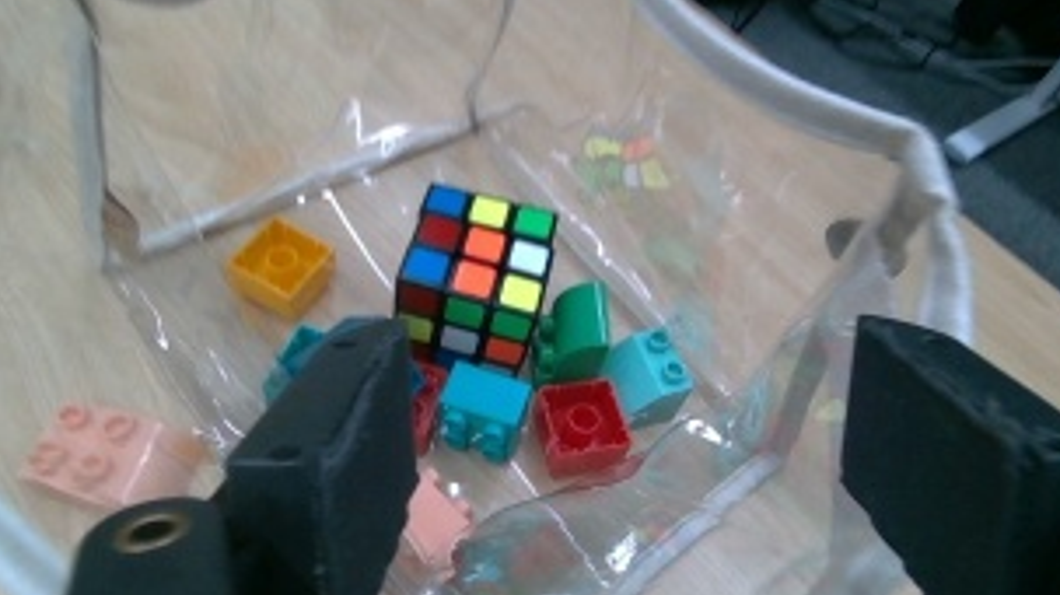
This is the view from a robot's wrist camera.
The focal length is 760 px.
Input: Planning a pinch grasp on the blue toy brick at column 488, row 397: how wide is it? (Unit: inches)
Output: Approximately 1.2 inches
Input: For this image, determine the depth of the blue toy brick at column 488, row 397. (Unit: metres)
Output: Approximately 0.290 metres
